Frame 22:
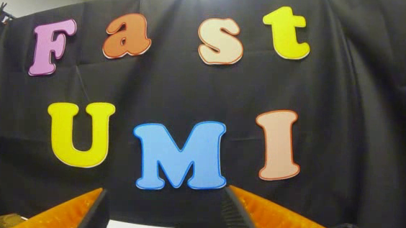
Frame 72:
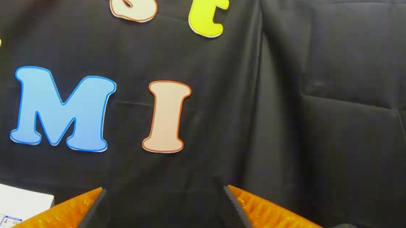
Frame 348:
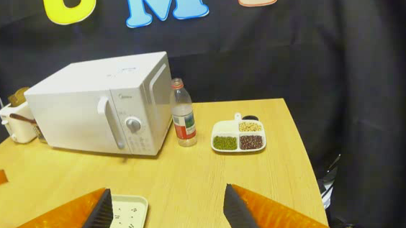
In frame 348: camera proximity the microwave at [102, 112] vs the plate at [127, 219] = The plate
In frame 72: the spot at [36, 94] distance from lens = 53 centimetres
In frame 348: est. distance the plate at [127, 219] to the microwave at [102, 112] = 30 centimetres
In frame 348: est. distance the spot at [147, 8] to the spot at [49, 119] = 56 centimetres
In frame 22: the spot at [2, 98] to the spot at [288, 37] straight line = 134 centimetres
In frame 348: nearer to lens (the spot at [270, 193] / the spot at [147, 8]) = The spot at [270, 193]
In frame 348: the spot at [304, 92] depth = 91 centimetres
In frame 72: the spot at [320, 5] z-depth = 73 centimetres
